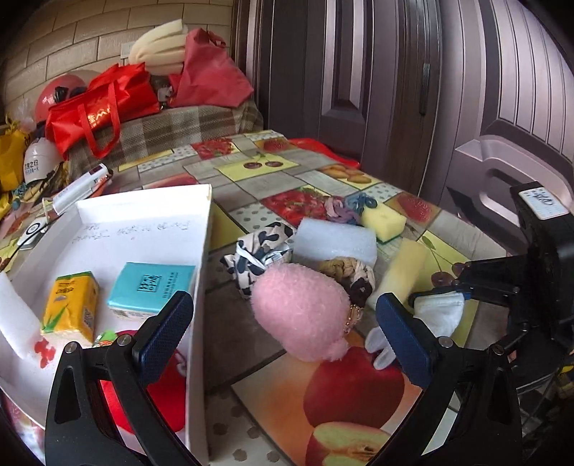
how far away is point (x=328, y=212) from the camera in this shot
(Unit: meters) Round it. approximately 0.25 meters
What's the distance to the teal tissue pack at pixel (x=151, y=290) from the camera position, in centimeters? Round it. approximately 14 centimeters
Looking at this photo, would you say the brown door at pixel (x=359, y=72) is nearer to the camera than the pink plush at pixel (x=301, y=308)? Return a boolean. false
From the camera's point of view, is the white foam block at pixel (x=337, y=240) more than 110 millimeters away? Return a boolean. true
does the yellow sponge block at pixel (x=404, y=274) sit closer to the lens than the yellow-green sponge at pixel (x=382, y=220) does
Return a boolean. true
